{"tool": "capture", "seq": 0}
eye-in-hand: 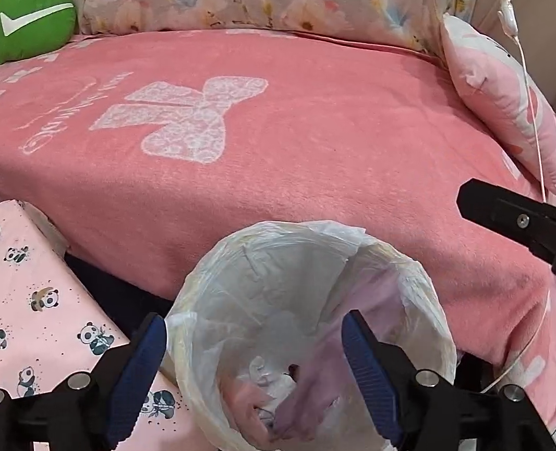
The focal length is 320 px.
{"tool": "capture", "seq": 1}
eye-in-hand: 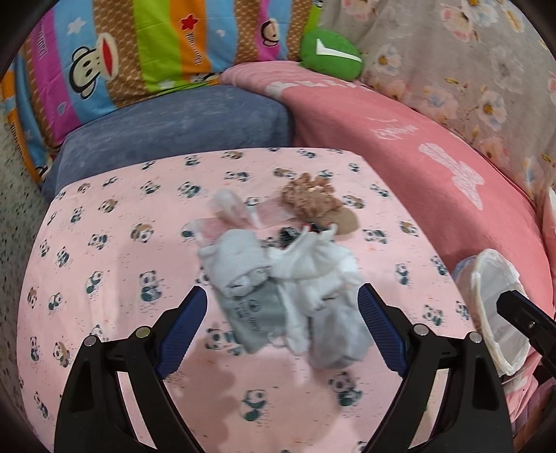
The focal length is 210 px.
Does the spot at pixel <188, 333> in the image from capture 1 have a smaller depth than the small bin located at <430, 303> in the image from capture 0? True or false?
true

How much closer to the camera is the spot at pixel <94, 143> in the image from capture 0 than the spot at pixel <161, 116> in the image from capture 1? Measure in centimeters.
12.0 centimeters

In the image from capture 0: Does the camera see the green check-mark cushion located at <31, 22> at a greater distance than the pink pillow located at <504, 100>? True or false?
true

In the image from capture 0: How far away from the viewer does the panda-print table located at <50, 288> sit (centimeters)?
26.1 centimeters

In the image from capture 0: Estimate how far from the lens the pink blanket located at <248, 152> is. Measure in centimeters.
37.1 centimeters

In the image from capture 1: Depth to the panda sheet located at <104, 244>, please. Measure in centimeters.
20.4 centimeters

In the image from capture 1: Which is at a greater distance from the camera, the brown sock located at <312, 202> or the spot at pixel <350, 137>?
the spot at pixel <350, 137>

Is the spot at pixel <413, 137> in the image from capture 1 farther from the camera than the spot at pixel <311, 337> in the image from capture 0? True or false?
true

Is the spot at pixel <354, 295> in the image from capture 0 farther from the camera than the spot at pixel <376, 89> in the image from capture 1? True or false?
false

